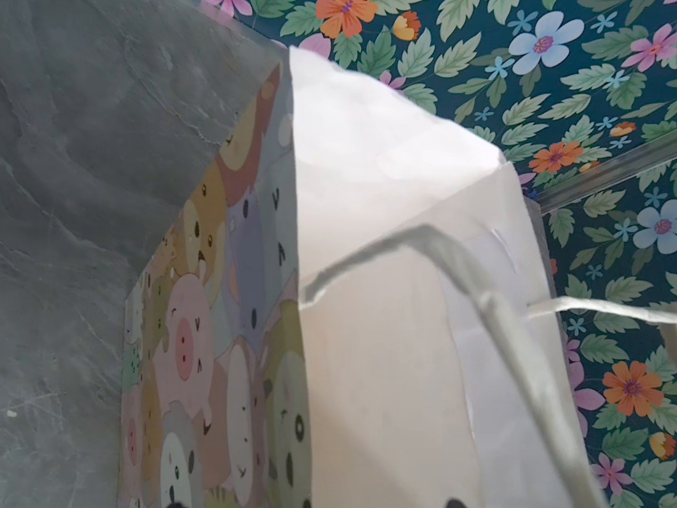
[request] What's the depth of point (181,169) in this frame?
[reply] Depth: 0.388 m.
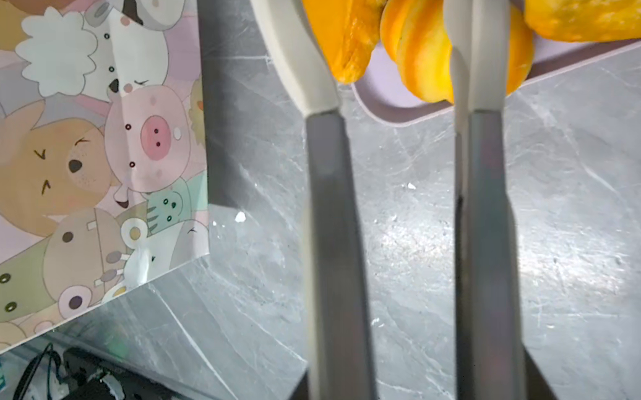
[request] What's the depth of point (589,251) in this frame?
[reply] Depth: 0.226 m.
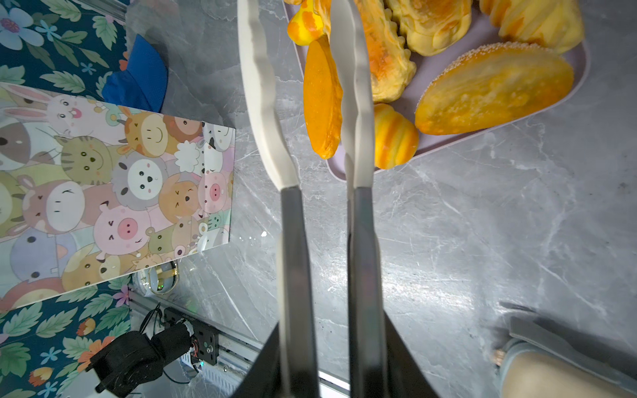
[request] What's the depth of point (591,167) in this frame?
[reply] Depth: 0.200 m.
